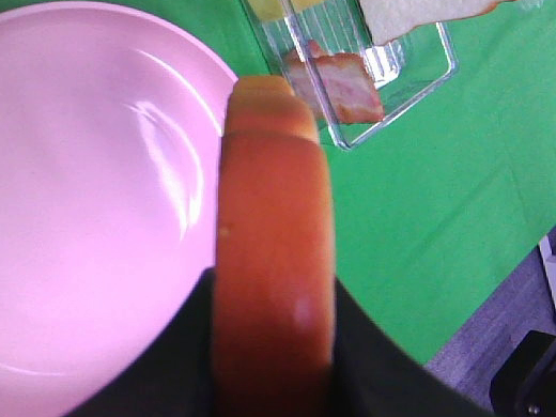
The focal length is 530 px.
Prompt: is point (423, 237) more distant from the lens than point (277, 36)
Response: Yes.

Prompt: Point (355, 78): more than 9 in from the lens or not?
Response: Yes.

Prompt: What depth would a depth sensor at the camera report for point (535, 219)? A rough figure will do.
Response: About 22 in.

Prompt: what is distance of point (421, 312) to the camera
A rough figure will do.
Response: About 18 in.

Prompt: Is point (286, 203) located more distant from the camera compared to point (36, 124)?
Response: No.

